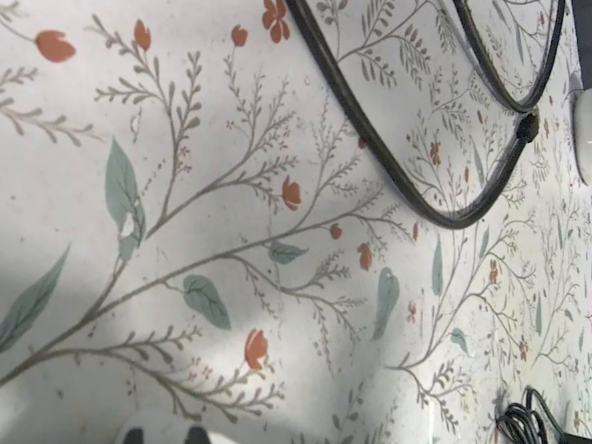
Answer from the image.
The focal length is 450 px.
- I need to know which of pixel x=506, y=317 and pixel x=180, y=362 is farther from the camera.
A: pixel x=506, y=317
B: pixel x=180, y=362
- A
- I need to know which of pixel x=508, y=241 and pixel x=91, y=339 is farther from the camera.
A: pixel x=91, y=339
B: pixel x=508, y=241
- B
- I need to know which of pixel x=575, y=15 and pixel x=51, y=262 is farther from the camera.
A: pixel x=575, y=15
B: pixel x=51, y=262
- A
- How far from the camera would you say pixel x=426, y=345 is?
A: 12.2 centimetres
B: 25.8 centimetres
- B
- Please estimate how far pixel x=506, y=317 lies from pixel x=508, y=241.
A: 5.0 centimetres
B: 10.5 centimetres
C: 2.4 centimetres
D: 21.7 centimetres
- A
